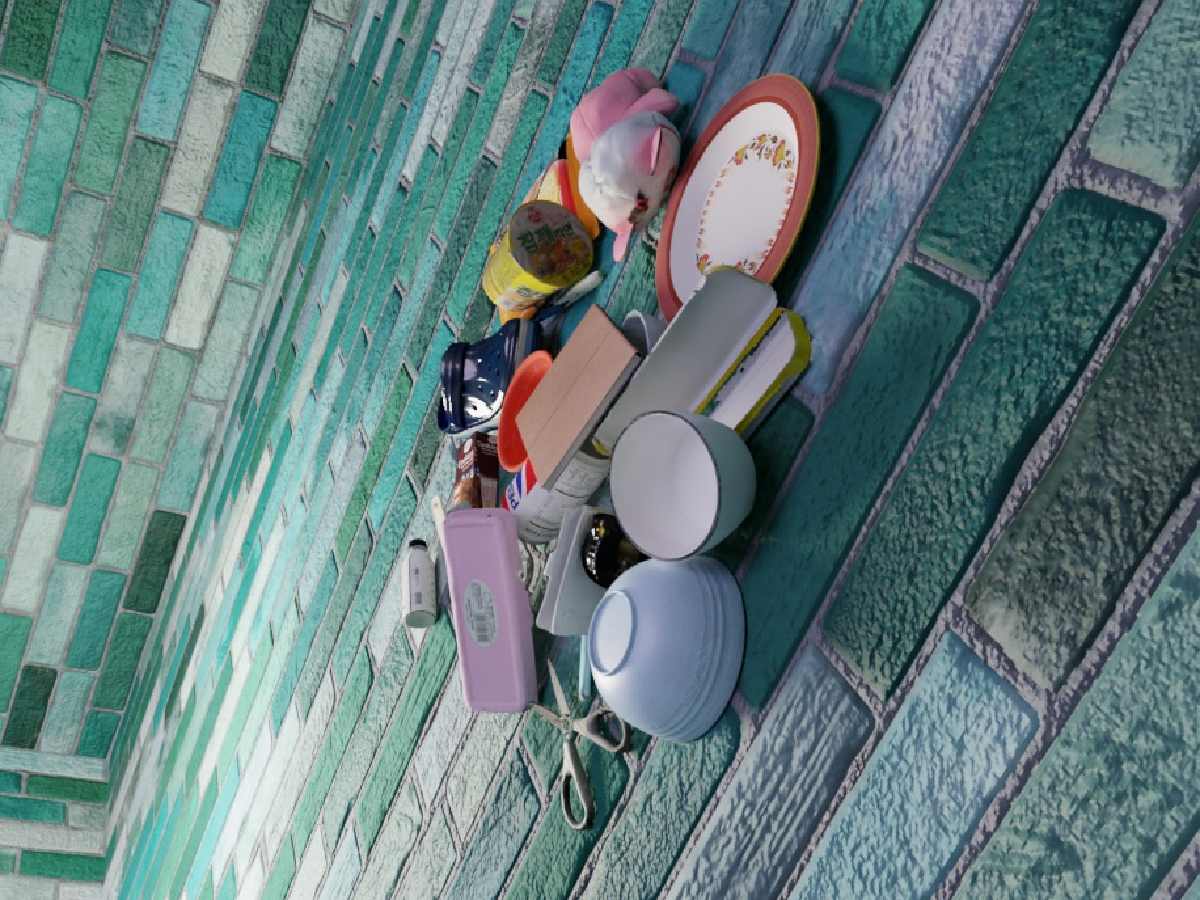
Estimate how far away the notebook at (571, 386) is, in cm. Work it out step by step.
Edge pixels: (621, 329), (524, 469)
Physical size ≈ 15.5 cm
Size in pixels = √((621 − 524)² + (469 − 329)²) = 170 px
Focal length ≈ 1200 px
Depth = focal length × physical size / size in pixels = 1200 × 15.5 / 170 = 109.4 cm
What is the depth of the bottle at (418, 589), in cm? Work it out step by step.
Edge pixels: (420, 539), (420, 628)
Physical size ≈ 11.0 cm
Size in pixels = 628 − 539 = 89 px
Depth = focal length × physical size / size in pixels = 1200 × 11.0 / 89 = 148.3 cm
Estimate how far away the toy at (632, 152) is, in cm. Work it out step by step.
Edge pixels: (610, 75), (622, 260)
Physical size ≈ 18.3 cm
Size in pixels = √((622 − 610)² + (260 − 75)²) = 185 px
Depth = focal length × physical size / size in pixels = 1200 × 18.3 / 185 = 118.7 cm
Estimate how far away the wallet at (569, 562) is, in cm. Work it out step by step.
Edge pixels: (591, 506), (564, 636)
Physical size ≈ 11.7 cm
Size in pixels = √((591 − 564)² + (636 − 506)²) = 133 px
Depth = focal length × physical size / size in pixels = 1200 × 11.7 / 133 = 105.6 cm
